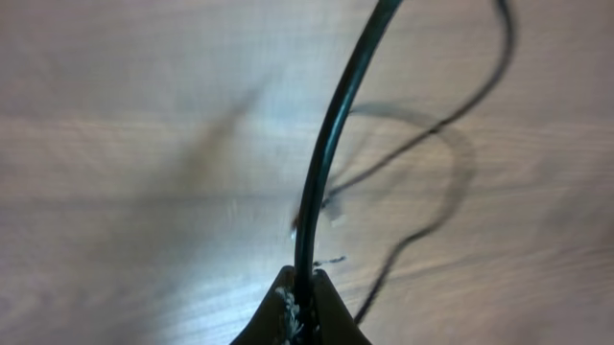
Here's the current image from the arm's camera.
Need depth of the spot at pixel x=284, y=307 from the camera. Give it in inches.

approximately 3 inches

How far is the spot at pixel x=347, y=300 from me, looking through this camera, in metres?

approximately 0.35 metres

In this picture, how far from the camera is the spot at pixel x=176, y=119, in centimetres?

approximately 28 centimetres

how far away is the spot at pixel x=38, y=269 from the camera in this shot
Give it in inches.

approximately 11 inches

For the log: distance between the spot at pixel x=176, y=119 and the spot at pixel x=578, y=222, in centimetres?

approximately 49 centimetres

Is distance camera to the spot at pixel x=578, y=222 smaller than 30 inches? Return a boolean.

true

